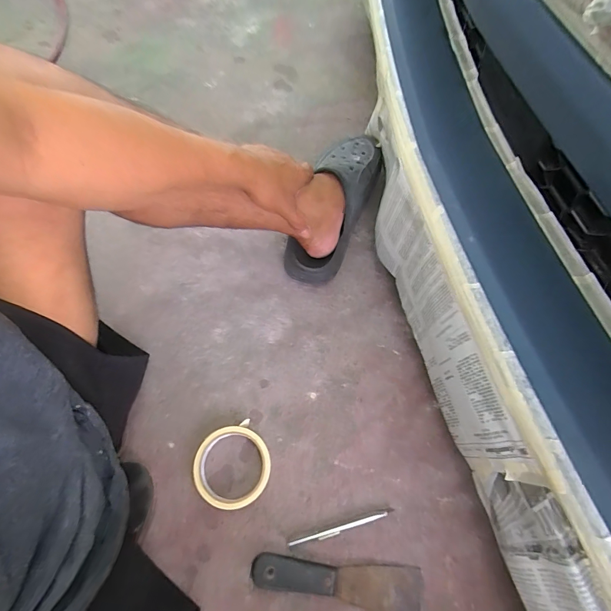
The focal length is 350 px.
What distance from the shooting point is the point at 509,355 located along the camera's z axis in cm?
32.4

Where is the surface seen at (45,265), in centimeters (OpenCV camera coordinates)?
(-24.5, -3.7, 33.3)

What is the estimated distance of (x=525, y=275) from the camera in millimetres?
339

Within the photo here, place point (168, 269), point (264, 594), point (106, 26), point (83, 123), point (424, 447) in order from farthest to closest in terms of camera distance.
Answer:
1. point (106, 26)
2. point (168, 269)
3. point (424, 447)
4. point (264, 594)
5. point (83, 123)

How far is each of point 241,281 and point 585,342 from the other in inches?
17.14

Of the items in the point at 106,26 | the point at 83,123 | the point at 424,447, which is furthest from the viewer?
the point at 106,26

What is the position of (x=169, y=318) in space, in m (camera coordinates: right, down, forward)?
(-0.206, 0.020, 0.536)

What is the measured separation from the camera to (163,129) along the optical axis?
338 millimetres

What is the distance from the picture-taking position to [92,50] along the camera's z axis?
785 mm

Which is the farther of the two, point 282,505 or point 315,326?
point 315,326

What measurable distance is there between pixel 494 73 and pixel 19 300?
0.552m

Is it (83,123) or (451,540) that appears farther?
(451,540)

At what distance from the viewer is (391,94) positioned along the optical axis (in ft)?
1.552

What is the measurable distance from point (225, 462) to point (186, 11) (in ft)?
3.187

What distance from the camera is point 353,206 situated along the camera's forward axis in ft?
1.804

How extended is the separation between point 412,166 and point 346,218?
0.132 meters

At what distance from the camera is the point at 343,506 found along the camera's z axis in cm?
44.4

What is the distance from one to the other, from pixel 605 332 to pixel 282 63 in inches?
31.15

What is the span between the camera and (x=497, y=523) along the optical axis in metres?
0.379

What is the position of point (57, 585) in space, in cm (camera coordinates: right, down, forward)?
(-19.4, 22.0, 27.8)

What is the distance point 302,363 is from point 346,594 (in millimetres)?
273

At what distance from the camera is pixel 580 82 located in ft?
0.722

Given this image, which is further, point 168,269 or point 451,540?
point 168,269
